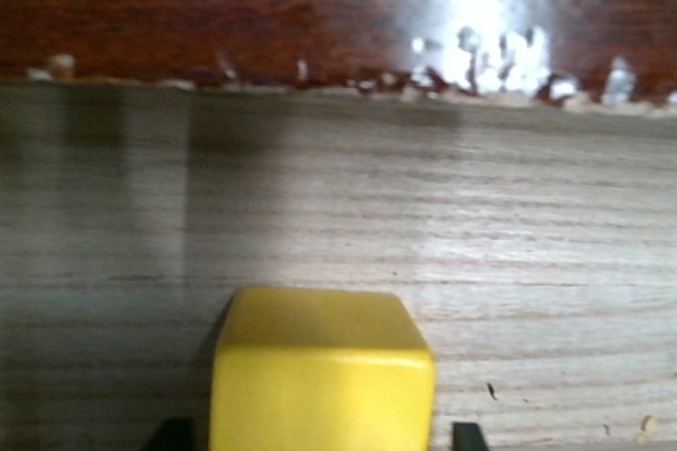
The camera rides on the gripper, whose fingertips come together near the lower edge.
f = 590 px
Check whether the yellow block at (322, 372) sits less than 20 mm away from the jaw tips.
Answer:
no
